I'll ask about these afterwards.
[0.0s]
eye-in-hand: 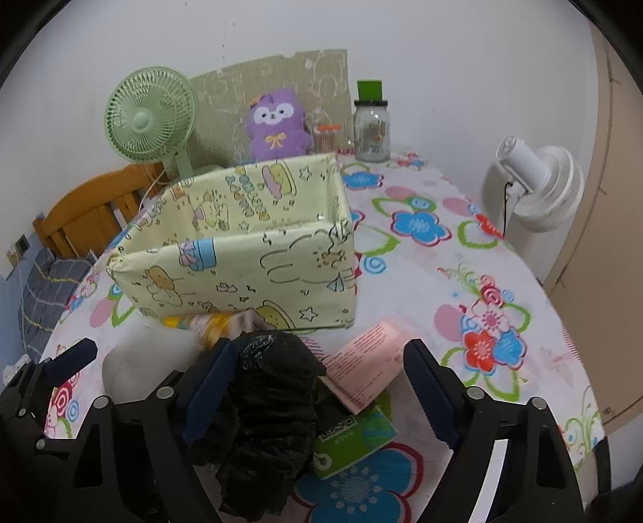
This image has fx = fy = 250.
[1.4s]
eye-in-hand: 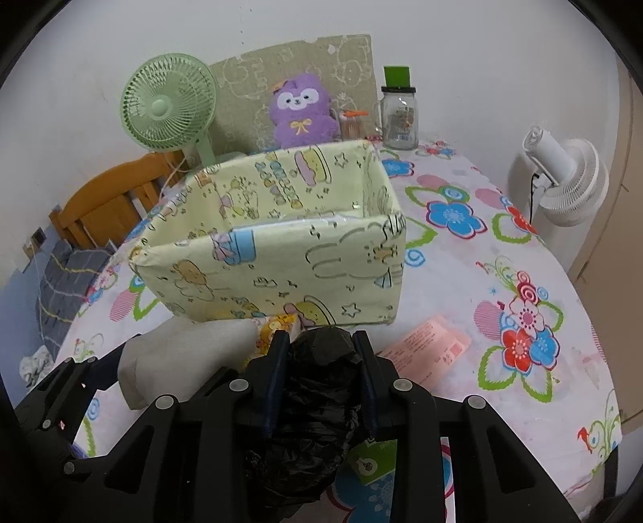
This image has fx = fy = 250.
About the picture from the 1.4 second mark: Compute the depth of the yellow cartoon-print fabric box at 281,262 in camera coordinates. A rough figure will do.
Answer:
The camera sees the yellow cartoon-print fabric box at 281,262 at a depth of 14 cm.
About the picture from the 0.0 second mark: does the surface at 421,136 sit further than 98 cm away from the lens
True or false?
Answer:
False
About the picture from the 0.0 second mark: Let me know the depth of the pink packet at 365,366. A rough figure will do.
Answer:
Seen from the camera, the pink packet at 365,366 lies at a depth of 15 cm.
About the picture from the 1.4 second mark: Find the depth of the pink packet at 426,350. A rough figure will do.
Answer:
The pink packet at 426,350 is at a depth of 14 cm.
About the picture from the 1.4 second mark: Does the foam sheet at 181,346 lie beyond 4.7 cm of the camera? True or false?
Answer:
True
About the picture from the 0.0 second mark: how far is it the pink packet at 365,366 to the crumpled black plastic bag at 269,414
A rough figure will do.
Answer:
The estimated distance from the crumpled black plastic bag at 269,414 to the pink packet at 365,366 is 7 cm.
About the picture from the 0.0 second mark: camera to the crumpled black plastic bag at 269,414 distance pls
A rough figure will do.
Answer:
From the lens, the crumpled black plastic bag at 269,414 is about 11 cm away.
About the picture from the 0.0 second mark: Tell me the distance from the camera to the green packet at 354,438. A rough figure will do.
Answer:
Along the camera's viewing axis, the green packet at 354,438 is 12 cm out.
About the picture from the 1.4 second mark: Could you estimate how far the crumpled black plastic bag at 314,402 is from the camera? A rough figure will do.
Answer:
Looking through the camera, the crumpled black plastic bag at 314,402 is about 9 cm away.
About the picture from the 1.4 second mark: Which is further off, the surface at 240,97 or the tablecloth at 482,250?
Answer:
Of the two, the surface at 240,97 and the tablecloth at 482,250, the farther is the surface at 240,97.
